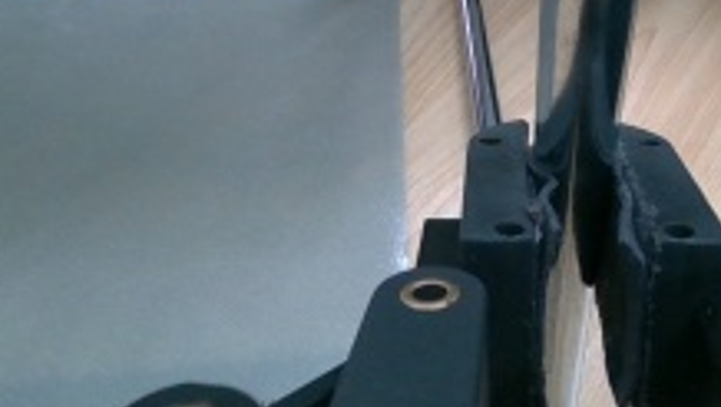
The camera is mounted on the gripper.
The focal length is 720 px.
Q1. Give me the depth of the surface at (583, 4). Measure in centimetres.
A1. 7.4 cm from the camera.

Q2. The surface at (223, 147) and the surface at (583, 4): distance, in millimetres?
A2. It's about 191 mm.

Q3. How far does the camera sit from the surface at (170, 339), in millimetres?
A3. Maybe 203 mm.

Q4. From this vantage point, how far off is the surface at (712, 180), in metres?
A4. Depth: 0.212 m.

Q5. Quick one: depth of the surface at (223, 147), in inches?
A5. I'd say 9.9 in.

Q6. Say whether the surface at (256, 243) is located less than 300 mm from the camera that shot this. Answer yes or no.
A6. Yes.

